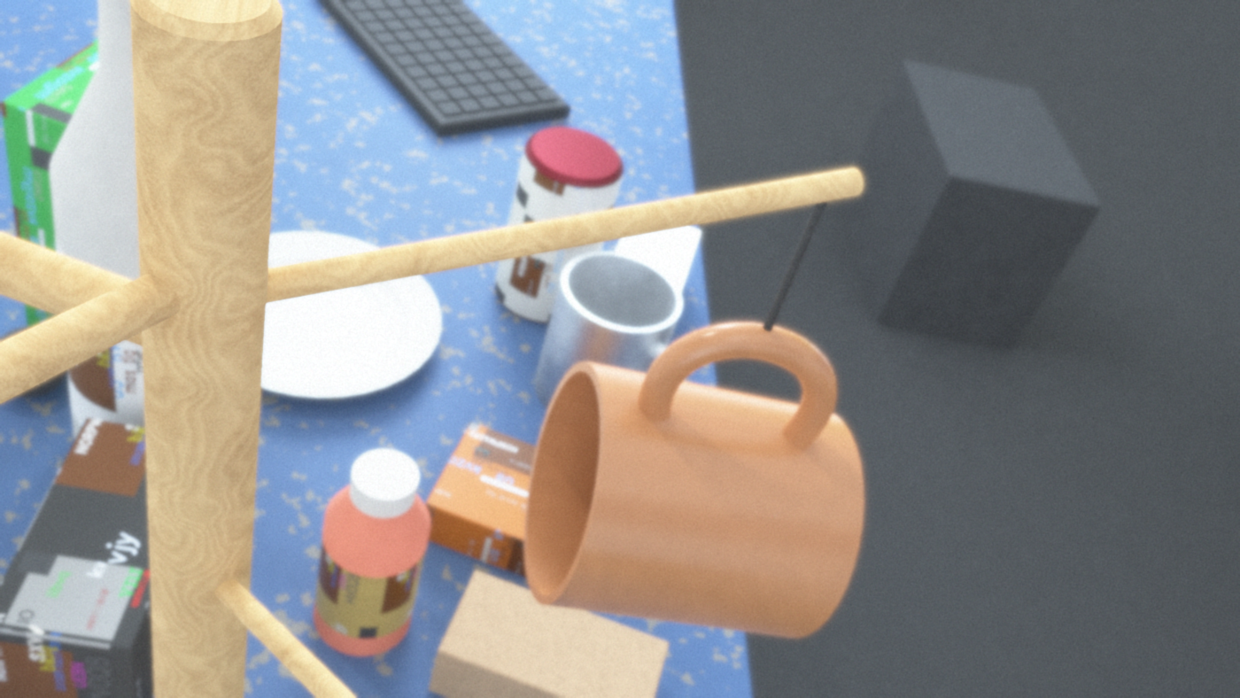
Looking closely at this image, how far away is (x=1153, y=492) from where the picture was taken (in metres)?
2.101

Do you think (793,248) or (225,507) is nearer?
(225,507)

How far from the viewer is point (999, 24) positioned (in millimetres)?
3631

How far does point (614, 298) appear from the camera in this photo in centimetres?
75.8

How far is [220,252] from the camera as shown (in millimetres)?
210

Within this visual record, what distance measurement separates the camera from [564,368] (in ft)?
2.342

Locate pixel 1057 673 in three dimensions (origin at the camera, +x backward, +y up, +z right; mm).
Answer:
(-1730, -484, 652)

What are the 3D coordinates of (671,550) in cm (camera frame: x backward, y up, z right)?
(-32.5, -5.6, 1.5)

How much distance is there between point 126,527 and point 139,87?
0.374m

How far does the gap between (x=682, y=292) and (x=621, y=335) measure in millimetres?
194

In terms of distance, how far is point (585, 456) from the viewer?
388 mm

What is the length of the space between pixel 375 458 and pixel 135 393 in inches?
5.16

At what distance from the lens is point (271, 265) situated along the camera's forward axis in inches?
30.14

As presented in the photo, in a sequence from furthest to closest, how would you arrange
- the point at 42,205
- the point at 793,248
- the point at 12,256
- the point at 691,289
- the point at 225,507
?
the point at 793,248
the point at 691,289
the point at 42,205
the point at 225,507
the point at 12,256

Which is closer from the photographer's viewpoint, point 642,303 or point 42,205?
point 42,205

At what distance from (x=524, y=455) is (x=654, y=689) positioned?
0.163 m

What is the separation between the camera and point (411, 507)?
0.537 metres
